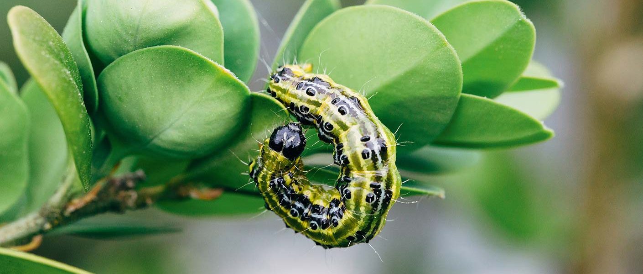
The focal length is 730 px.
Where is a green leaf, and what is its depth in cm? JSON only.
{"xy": [55, 80], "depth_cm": 6.4}
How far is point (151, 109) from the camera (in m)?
0.073
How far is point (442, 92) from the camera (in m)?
0.075
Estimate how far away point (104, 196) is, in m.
0.088
